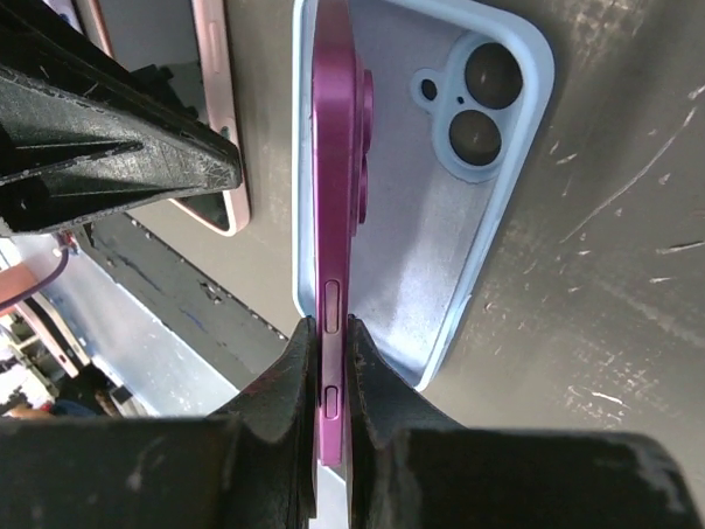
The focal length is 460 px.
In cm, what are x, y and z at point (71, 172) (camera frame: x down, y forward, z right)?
(-3.1, 15.3, -9.6)

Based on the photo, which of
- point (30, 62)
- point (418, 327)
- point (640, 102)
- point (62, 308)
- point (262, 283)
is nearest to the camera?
point (640, 102)

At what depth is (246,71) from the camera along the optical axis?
0.172 m

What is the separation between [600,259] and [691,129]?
40 millimetres

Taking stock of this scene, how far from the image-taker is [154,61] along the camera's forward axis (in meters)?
0.185

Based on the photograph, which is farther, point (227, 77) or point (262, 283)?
point (262, 283)

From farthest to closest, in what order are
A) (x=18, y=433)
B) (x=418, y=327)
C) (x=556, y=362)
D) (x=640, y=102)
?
(x=418, y=327)
(x=556, y=362)
(x=640, y=102)
(x=18, y=433)

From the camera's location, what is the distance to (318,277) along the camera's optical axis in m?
0.100

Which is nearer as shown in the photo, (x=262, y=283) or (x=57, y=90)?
(x=57, y=90)

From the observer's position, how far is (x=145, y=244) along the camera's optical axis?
34.2cm

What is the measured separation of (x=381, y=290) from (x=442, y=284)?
0.034m

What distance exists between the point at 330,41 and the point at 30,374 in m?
3.185

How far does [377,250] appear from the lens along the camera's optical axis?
0.181 meters

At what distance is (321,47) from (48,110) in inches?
3.98

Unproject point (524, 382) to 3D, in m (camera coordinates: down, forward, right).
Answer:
(0.044, 0.171, 0.064)

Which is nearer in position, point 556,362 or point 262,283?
point 556,362

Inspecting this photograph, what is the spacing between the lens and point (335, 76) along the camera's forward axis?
0.076m

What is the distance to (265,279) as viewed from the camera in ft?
0.836

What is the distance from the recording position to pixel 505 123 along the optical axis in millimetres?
121

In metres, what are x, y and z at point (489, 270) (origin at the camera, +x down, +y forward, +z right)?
(0.002, 0.152, 0.045)

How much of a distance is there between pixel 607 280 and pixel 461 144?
56mm

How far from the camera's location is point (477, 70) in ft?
0.386

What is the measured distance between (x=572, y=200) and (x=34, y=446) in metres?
0.124
